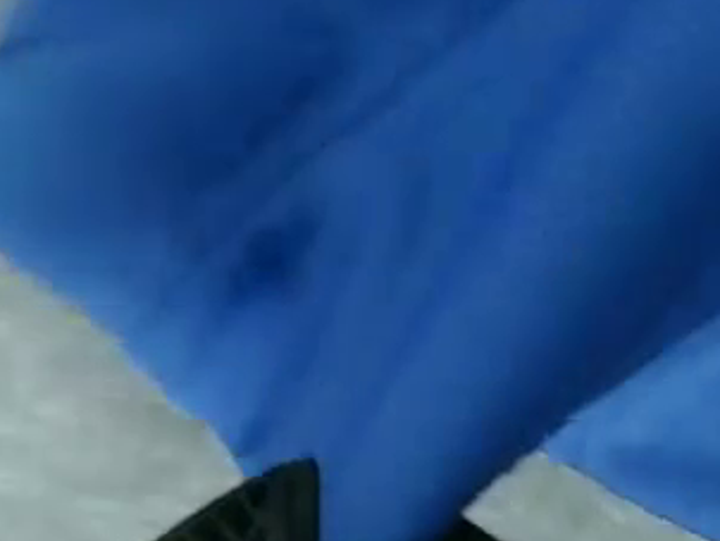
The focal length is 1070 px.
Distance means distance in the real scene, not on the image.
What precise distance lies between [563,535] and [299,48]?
101 millimetres

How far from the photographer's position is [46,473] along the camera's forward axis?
0.227m

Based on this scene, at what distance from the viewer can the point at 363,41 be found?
6.86 inches

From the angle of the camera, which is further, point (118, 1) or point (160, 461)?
point (160, 461)

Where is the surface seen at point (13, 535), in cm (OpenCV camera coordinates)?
(-7.5, 5.7, 23.4)

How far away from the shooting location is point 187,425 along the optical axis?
0.704ft

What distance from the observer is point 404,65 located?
171 mm

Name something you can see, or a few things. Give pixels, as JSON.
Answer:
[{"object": "blue shirt", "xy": [587, 163]}]

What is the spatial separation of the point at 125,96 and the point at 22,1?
0.114 feet

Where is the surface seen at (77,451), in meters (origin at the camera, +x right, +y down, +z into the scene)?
(-0.058, 0.038, 0.224)

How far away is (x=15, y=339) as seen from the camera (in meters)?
0.221

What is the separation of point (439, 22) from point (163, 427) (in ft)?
0.327

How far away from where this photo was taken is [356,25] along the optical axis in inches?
6.87

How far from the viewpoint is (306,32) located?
0.177 metres

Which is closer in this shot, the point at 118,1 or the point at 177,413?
the point at 118,1

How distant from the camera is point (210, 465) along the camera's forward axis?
21.6 centimetres
